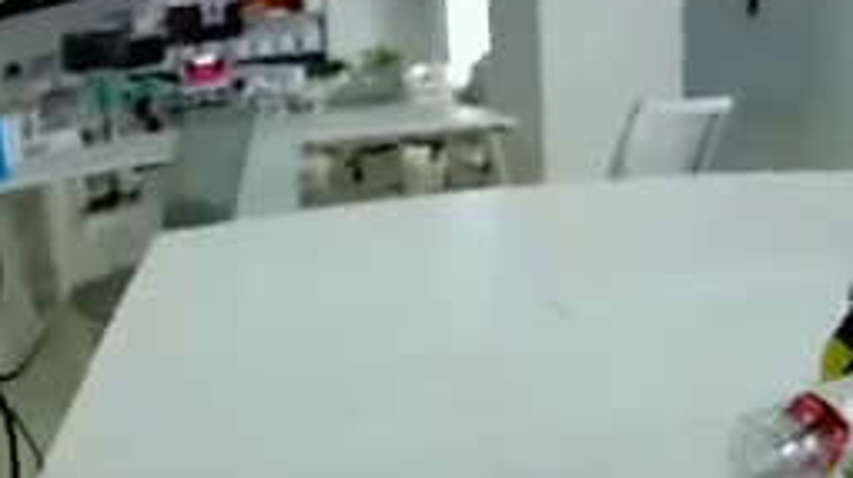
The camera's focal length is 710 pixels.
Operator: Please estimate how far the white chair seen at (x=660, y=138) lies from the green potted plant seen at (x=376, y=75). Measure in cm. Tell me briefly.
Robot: It's about 306.9 cm.
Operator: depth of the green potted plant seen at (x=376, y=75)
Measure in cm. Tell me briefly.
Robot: I'd say 405.3 cm.
